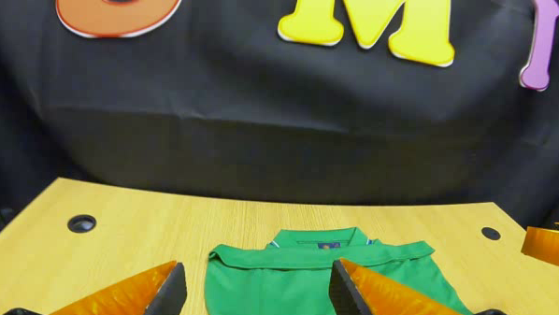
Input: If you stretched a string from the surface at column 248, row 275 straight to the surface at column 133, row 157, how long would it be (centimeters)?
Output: 32.6
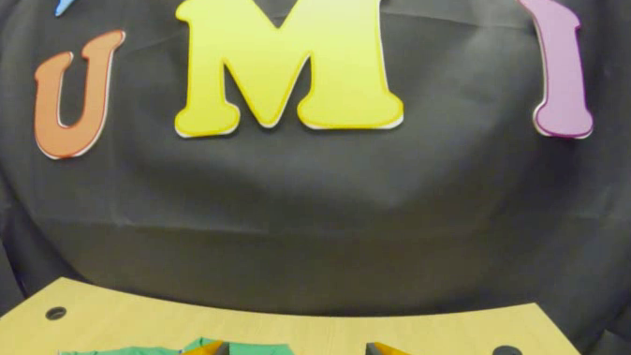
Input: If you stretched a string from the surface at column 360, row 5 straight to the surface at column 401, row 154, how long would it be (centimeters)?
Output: 28.2
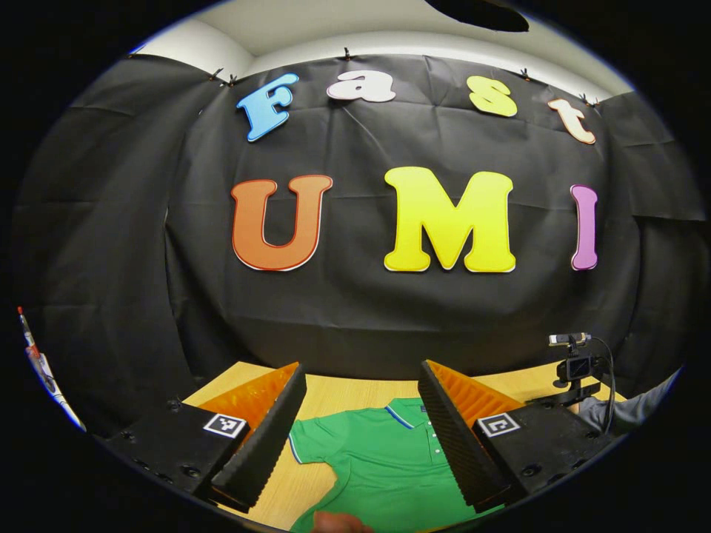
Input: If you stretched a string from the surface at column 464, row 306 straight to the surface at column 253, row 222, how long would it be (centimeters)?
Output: 58.7
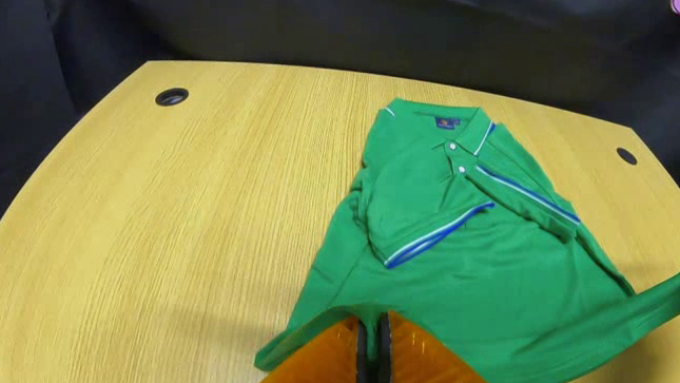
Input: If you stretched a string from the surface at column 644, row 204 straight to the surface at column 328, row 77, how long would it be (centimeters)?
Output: 55.5
